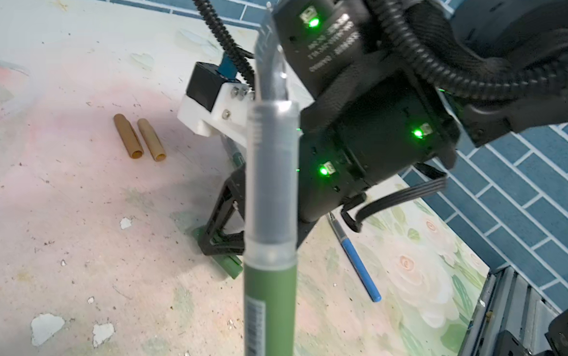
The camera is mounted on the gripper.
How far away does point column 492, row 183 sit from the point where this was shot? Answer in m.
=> Depth: 0.651 metres.
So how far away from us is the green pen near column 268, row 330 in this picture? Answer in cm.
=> It's roughly 6.5 centimetres from the lens.
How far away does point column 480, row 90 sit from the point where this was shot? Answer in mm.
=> I'd estimate 145 millimetres.
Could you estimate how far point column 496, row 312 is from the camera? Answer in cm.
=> The depth is 51.6 centimetres.
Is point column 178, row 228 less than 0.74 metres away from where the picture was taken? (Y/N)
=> Y
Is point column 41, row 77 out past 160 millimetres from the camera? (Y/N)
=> Y
